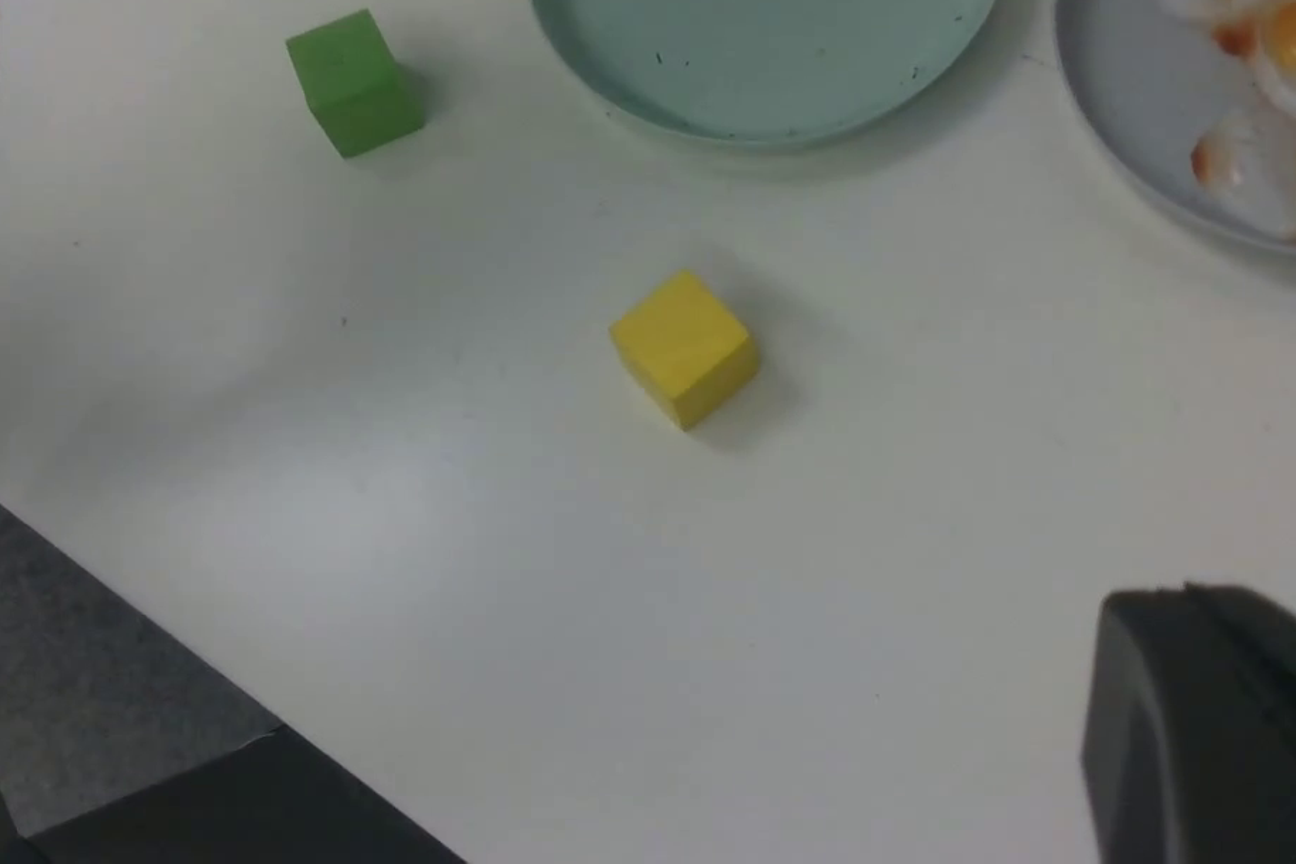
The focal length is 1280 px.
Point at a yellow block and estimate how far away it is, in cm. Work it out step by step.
Pixel: (684, 344)
Edges: (646, 299), (726, 398)
Size in the image = sqrt((726 - 646)^2 + (398 - 299)^2) = 127 px
Actual size: about 4.4 cm
Depth = focal length * actual size / size in the image = 1280 * 4.4 / 127 = 44.3 cm
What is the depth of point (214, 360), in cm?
48.2
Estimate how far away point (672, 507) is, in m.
0.44
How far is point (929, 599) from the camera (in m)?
0.42
